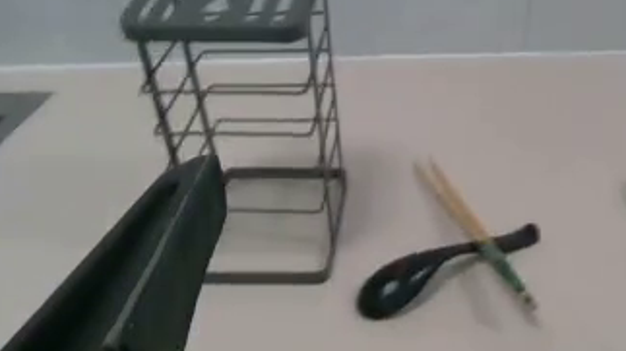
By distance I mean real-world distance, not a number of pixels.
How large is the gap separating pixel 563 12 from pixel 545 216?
1.293 ft

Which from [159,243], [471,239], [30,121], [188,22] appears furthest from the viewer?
[30,121]

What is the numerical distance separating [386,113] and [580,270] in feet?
1.040

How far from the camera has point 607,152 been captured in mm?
607

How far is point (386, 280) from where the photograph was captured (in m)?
0.422

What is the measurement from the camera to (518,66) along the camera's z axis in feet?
2.582

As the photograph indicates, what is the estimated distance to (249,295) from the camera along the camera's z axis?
1.488 ft

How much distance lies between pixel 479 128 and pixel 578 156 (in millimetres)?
110

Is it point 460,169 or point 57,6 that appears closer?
point 460,169

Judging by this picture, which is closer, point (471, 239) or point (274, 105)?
point (471, 239)

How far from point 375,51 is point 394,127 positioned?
194mm

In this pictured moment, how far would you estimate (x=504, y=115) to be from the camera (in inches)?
27.08

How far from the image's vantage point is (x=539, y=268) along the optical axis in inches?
17.84

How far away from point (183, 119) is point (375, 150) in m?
0.212

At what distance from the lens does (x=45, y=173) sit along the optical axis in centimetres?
63.2

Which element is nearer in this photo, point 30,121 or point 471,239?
point 471,239

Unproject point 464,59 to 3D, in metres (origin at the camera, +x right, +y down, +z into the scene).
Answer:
(0.199, -0.155, 0.826)

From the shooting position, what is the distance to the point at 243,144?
651 millimetres

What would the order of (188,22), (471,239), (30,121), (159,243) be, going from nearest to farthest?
1. (159,243)
2. (188,22)
3. (471,239)
4. (30,121)

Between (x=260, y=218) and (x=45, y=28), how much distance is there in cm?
48.1

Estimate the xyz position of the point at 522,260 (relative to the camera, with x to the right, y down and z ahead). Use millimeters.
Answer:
(158, 65, 462)

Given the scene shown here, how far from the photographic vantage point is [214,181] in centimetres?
12.6

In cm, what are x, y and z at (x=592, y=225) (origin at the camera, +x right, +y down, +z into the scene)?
(23.0, 4.1, 49.7)
